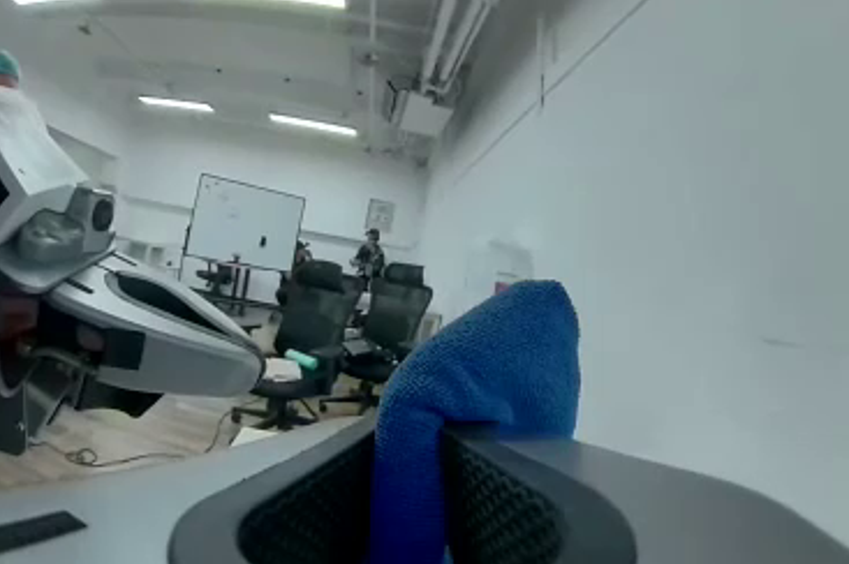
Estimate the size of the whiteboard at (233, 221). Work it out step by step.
True span: about 116.8 cm
Edge pixels: (192, 213), (297, 234)
Apparent span = sqrt((297 - 192)^2 + (234 - 213)^2) = 107 px
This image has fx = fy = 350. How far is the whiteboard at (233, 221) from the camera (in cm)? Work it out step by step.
Depth = focal length * true span / apparent span = 350 * 116.8 / 107 = 382.1 cm
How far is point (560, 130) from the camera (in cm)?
155.6
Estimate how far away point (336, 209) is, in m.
5.123
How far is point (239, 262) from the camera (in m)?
3.570
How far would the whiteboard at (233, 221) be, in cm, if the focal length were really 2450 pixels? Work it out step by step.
Depth = focal length * true span / apparent span = 2450 * 116.8 / 107 = 2674.4 cm
